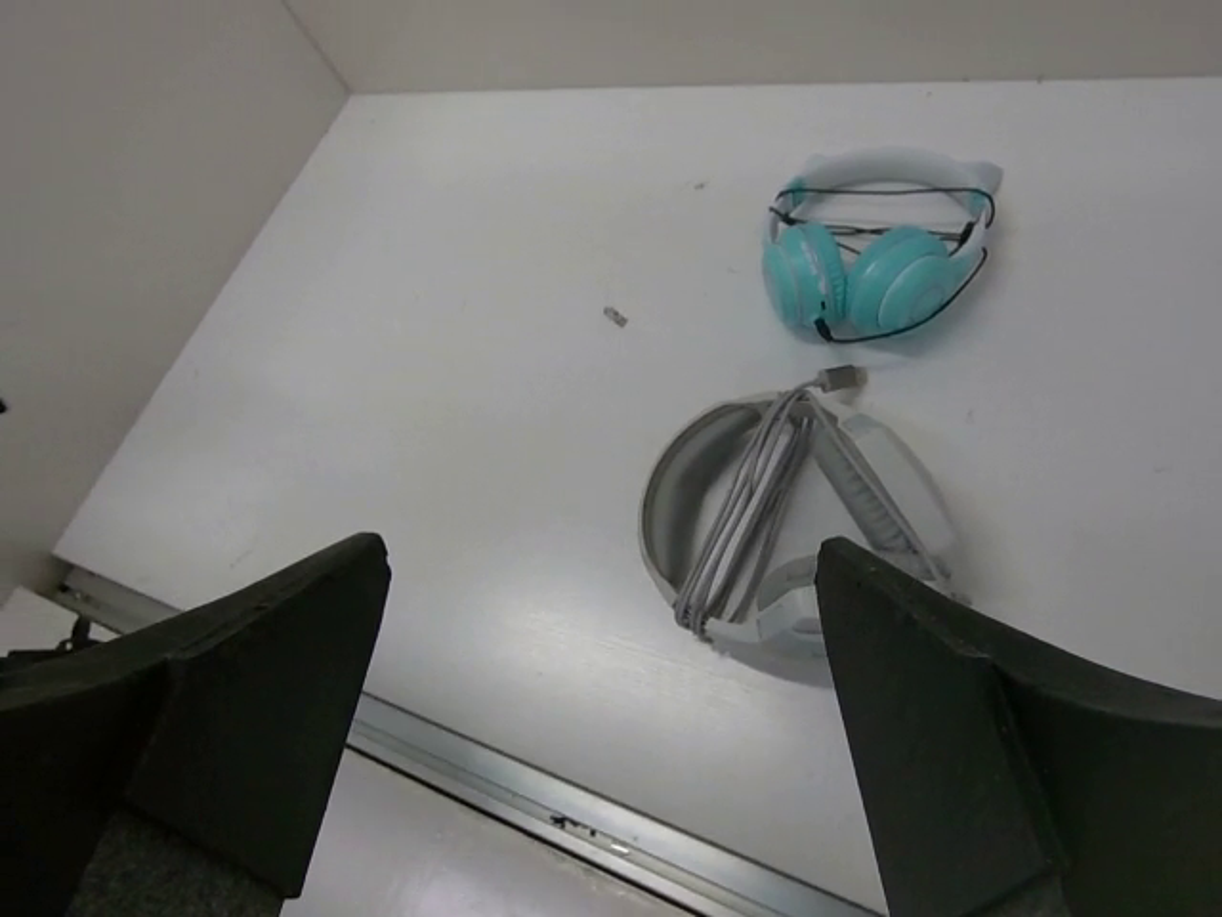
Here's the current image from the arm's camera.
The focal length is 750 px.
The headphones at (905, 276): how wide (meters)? 0.176 meters
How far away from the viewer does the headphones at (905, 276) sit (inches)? 21.3 inches
